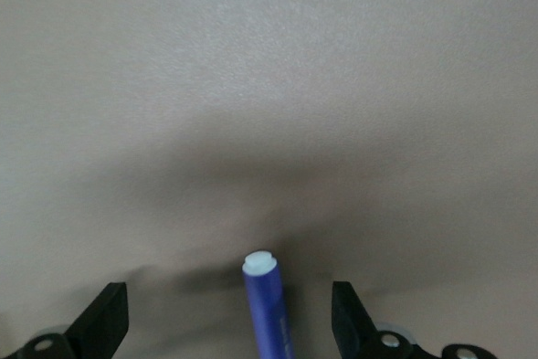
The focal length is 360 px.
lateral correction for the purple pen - right
